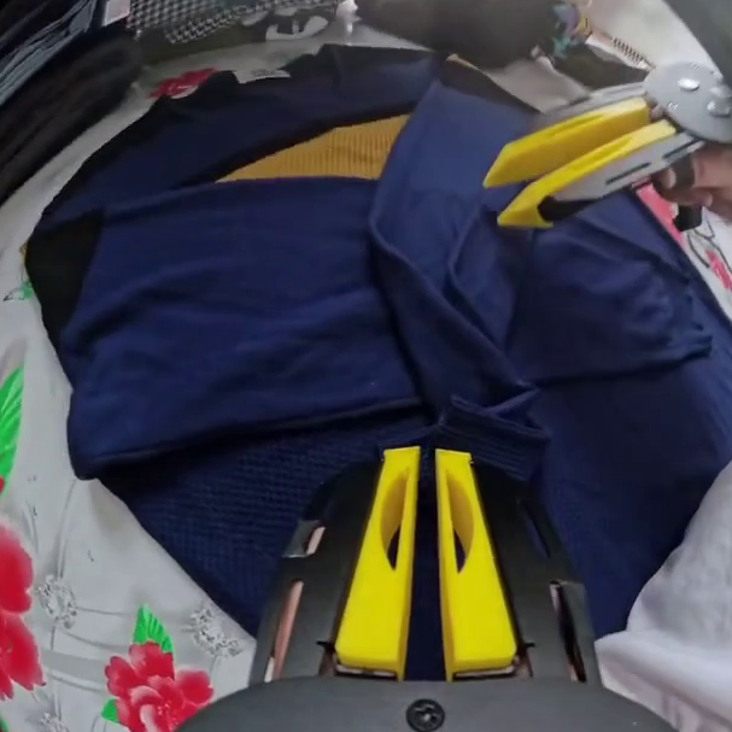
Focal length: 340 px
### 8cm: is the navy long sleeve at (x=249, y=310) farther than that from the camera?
Yes.

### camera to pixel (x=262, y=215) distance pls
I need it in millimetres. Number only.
198

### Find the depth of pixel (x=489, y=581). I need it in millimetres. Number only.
61

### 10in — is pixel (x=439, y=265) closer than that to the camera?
Yes.

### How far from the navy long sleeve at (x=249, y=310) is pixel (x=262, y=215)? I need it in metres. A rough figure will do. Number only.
0.07

